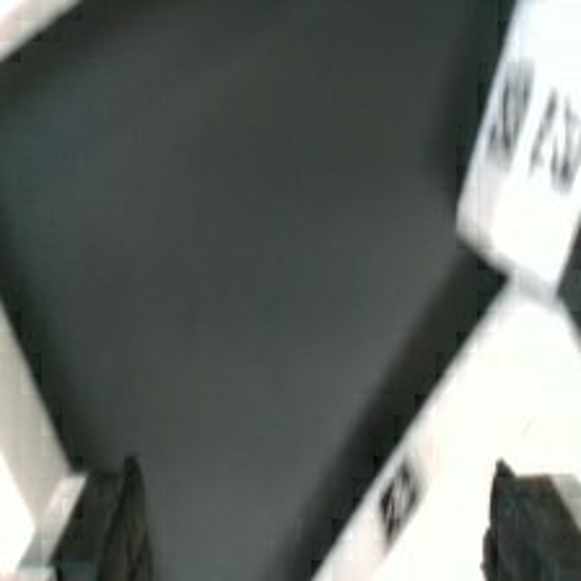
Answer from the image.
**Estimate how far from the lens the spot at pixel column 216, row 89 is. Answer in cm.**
17.1 cm or so.

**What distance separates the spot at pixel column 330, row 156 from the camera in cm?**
About 17.8 cm from the camera.

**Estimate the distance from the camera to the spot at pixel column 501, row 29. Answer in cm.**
The camera is 17.2 cm from the spot at pixel column 501, row 29.

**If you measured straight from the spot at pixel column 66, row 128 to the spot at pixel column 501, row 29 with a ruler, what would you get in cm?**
Looks like 18.3 cm.

